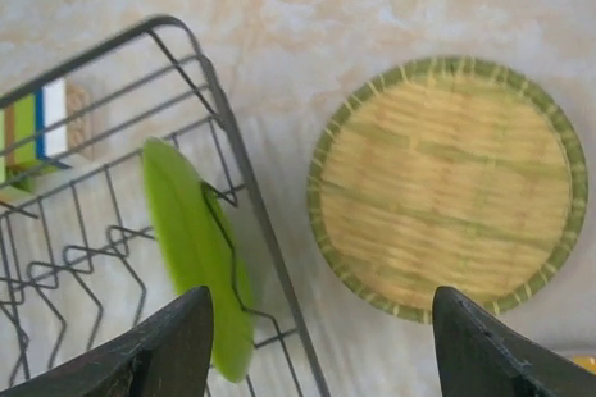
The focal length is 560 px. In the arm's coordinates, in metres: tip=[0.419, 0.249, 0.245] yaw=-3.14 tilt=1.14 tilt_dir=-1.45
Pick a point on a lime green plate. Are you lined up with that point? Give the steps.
Lime green plate: at (196, 250)
Going straight down, the gripper lands at: (417, 338)
Offset right in the image: about -0.094 m
Offset up in the image: about 0.038 m
Image right, in the arm's axes = (cos(yaw), sin(yaw)) = (cos(-3.14), sin(-3.14)) = (-1.000, -0.002)
Image up, in the arm's axes = (-sin(yaw), cos(yaw)) = (0.002, -1.000)
Move = offset right * image right + offset up * image up = -0.094 * (-1.000, -0.002) + 0.038 * (0.002, -1.000) = (0.094, -0.038) m
New position = tip + move = (0.419, 0.249) + (0.094, -0.038) = (0.513, 0.211) m
Distance to move = sqrt(0.094^2 + (-0.038)^2) = 0.101 m
Lined up (within 0.02 m)? 0.101 >= 0.02, so no
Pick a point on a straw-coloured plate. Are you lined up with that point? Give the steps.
Straw-coloured plate: at (449, 172)
Going straight down, the gripper lands at: (417, 338)
Offset right in the image: about 0.026 m
Offset up in the image: about 0.109 m
Image right, in the arm's axes = (cos(yaw), sin(yaw)) = (cos(-3.14), sin(-3.14)) = (-1.000, -0.002)
Image up, in the arm's axes = (-sin(yaw), cos(yaw)) = (0.002, -1.000)
Move = offset right * image right + offset up * image up = 0.026 * (-1.000, -0.002) + 0.109 * (0.002, -1.000) = (-0.026, -0.109) m
New position = tip + move = (0.419, 0.249) + (-0.026, -0.109) = (0.393, 0.140) m
Distance to move = sqrt((-0.026)^2 + (-0.109)^2) = 0.112 m
Lined up (within 0.02 m)? 0.112 >= 0.02, so no
